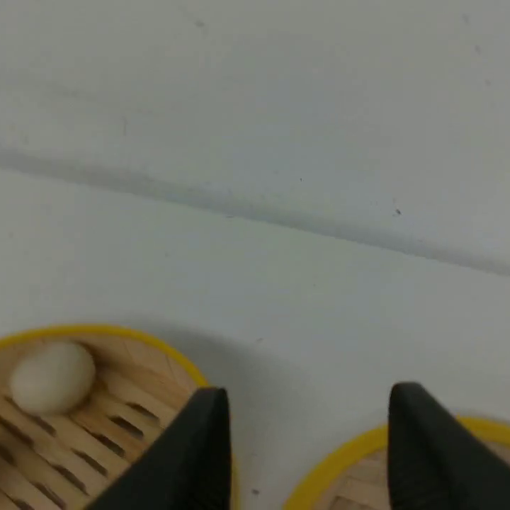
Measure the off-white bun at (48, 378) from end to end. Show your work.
Actual size ~ 5.3 cm
Edges: (10, 378), (93, 378)
Size in pixels = 93 - 10 = 83 px
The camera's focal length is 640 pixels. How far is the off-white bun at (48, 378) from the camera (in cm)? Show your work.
Depth = focal length * actual size / size in pixels = 640 * 5.3 / 83 = 40.9 cm
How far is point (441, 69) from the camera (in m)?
0.436
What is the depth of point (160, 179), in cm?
63.8
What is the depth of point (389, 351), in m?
0.482
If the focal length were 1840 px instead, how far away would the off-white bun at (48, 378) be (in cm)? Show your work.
Depth = focal length * actual size / size in pixels = 1840 * 5.3 / 83 = 117.5 cm
